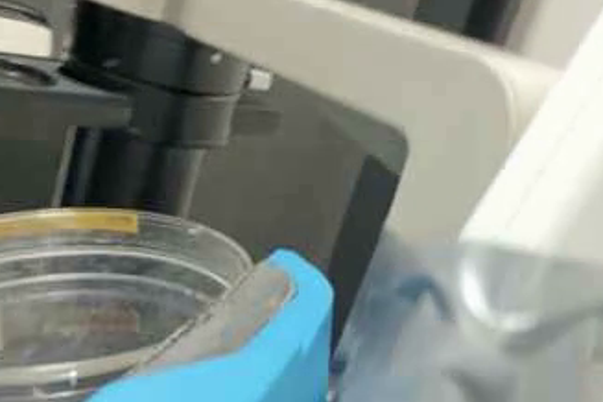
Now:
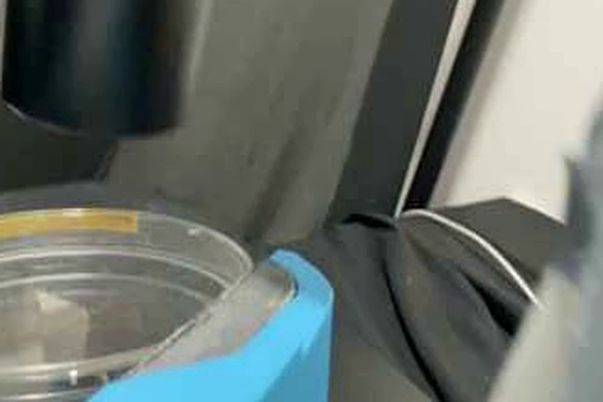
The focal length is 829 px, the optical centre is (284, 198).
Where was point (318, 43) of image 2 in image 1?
[289, 205]
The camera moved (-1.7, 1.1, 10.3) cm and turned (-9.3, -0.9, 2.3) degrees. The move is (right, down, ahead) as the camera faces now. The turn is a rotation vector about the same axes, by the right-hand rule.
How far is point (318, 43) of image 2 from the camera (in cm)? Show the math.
In image 1: (289, 205)
Lens distortion: small
Without the rotation = (289, 205) rotated by (9.3, 0.9, -2.3) degrees = (300, 69)
Parallax in y = 69 - 43 = 26 px
Pixels from centre = 69 - 198 = -129 px
Depth = (focal length * move down - pixels from centre * move ahead) / parallax = (829 * 1.1 - (-129) * 10.3) / 26 = (911.9 - (-1328.7)) / 26 = 2240.6 / 26 = 86.2 cm
